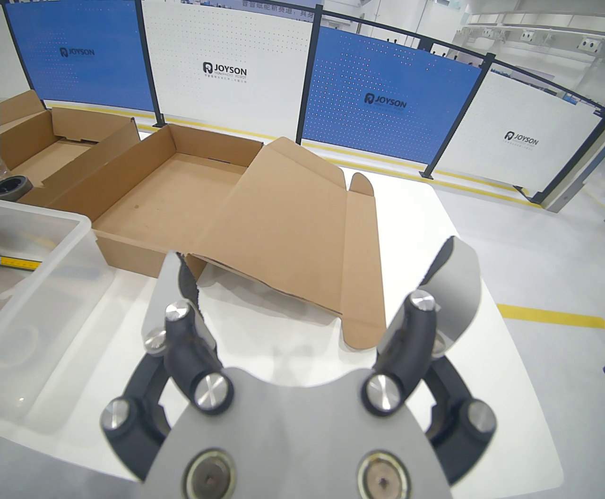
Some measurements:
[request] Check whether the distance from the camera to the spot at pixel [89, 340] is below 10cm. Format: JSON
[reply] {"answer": false}
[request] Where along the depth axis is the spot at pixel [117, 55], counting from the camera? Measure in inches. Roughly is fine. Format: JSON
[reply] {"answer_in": 76}
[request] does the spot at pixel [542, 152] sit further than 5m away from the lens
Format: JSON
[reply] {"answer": false}
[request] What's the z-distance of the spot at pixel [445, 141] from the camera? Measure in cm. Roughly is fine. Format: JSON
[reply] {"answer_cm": 225}
